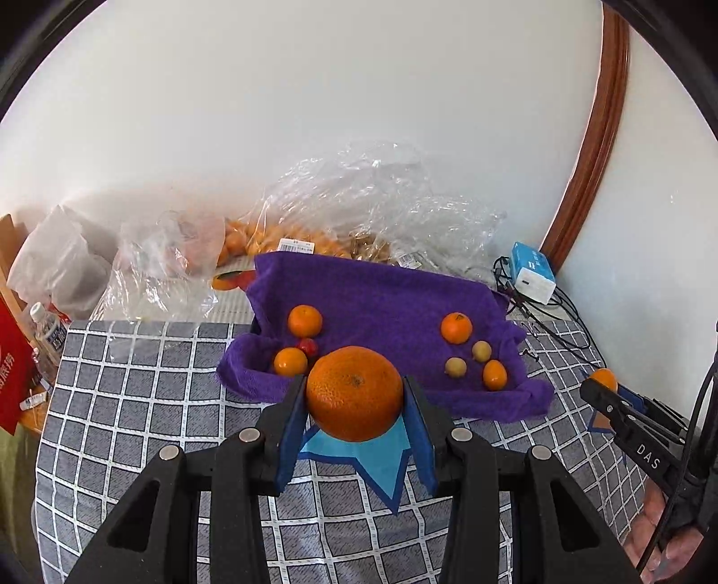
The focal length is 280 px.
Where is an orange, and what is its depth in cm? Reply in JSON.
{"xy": [355, 390], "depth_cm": 10.1}
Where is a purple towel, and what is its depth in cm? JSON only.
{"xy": [385, 309], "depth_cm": 37.4}
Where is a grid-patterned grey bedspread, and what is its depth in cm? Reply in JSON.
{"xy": [155, 416], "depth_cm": 20.8}
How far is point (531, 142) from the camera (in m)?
0.407
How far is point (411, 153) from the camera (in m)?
0.417
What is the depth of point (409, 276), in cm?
39.9
